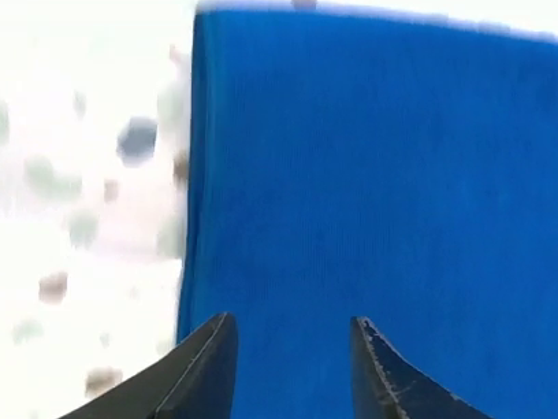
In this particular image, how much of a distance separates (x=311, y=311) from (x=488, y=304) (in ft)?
0.291

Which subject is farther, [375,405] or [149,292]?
[149,292]

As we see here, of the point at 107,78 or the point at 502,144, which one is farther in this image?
the point at 502,144

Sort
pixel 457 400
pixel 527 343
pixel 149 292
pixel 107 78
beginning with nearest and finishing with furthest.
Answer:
pixel 457 400 < pixel 107 78 < pixel 149 292 < pixel 527 343

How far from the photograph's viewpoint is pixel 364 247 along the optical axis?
0.226 m

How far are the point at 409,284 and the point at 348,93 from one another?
0.088 m

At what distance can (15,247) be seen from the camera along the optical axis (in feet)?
0.654

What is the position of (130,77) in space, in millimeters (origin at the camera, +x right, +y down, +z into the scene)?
(-52, -46, 195)

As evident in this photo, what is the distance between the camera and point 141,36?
0.633 feet

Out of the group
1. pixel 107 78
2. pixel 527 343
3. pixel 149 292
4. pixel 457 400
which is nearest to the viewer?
pixel 457 400

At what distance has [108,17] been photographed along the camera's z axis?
0.621ft

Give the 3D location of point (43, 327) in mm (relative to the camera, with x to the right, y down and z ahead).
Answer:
(-90, 45, 208)

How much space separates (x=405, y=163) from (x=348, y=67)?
0.046 metres

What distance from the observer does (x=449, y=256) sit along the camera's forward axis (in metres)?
0.236

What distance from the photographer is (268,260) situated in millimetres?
218

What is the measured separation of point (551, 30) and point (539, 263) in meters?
0.107

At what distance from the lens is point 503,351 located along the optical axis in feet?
0.836

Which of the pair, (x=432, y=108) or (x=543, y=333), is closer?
(x=432, y=108)

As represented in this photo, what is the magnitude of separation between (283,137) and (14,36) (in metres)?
0.097

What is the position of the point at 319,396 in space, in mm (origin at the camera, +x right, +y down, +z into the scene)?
(18, 85, 237)

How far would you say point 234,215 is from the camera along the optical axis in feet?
0.693

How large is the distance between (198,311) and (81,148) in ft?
0.249

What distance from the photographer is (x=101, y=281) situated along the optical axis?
20.9 centimetres
